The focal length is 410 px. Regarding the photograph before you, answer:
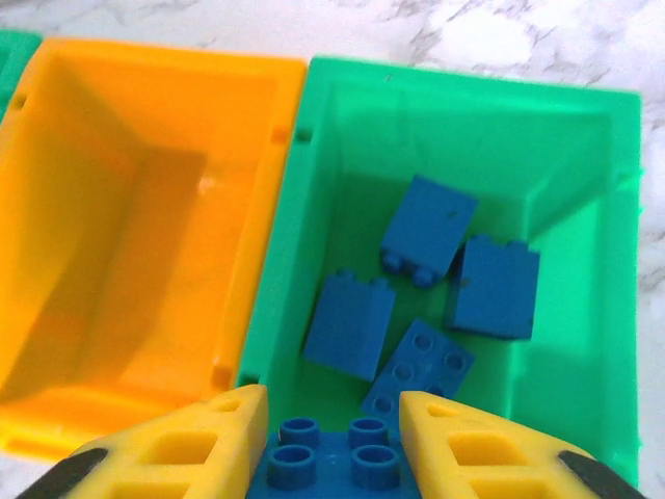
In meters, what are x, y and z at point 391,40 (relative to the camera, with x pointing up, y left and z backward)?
(0.131, -0.036, -0.250)

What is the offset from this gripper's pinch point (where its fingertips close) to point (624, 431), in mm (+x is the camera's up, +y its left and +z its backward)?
(-17, -86, -27)

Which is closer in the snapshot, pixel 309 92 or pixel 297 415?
pixel 309 92

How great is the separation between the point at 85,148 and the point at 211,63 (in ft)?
0.278

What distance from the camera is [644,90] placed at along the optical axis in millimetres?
226

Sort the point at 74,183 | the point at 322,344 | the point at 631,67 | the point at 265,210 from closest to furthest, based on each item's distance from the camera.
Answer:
the point at 265,210, the point at 322,344, the point at 74,183, the point at 631,67

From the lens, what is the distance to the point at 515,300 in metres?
0.172

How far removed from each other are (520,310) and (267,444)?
5.03 inches

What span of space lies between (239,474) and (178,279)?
17.6 cm

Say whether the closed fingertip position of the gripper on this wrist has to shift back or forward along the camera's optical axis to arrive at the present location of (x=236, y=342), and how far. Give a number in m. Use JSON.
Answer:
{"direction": "forward", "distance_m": 0.042}

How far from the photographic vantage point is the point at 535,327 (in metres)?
0.176

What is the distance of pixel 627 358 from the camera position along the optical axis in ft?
0.407

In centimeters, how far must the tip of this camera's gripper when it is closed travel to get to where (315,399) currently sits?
11.4

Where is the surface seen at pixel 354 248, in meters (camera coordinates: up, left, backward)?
(0.002, -0.012, -0.218)

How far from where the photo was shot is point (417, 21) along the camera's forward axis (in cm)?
25.1

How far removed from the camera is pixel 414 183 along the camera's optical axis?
0.189 m

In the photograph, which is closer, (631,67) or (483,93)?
(483,93)

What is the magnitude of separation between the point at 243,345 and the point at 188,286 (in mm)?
100

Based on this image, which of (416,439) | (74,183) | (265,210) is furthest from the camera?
(74,183)

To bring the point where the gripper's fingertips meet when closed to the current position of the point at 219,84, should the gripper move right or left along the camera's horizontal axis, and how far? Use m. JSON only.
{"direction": "left", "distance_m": 0.048}

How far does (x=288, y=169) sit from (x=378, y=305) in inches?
2.76

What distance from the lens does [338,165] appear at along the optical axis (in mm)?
202

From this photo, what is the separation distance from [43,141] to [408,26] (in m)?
0.210

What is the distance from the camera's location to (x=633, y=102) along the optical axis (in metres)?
0.142

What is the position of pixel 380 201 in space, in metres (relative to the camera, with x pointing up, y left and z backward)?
(0.028, -0.026, -0.223)

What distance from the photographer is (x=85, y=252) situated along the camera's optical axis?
0.689 feet

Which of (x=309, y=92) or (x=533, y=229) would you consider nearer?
(x=309, y=92)
